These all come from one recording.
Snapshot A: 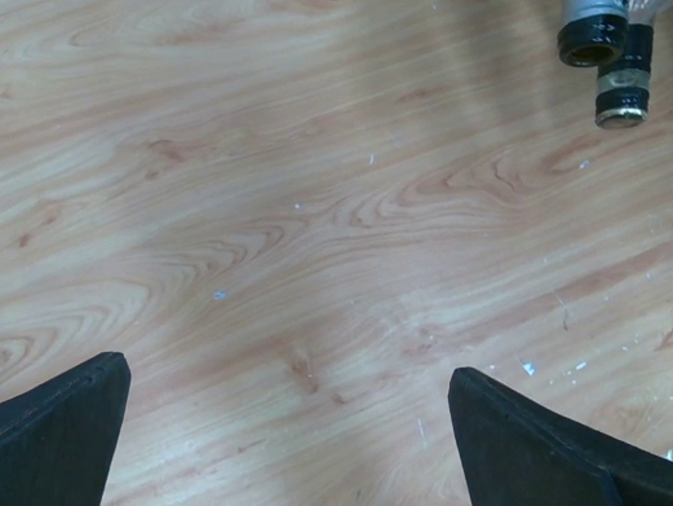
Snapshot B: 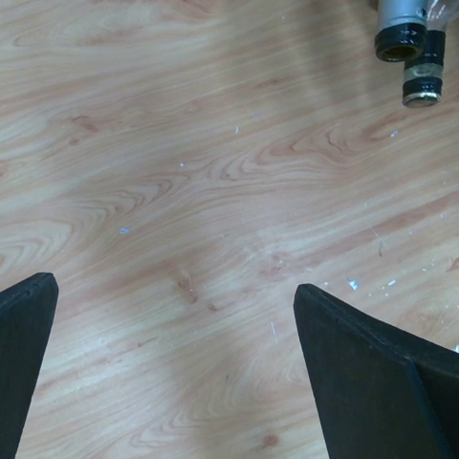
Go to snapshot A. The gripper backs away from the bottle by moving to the left.
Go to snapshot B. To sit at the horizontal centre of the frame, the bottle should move left.
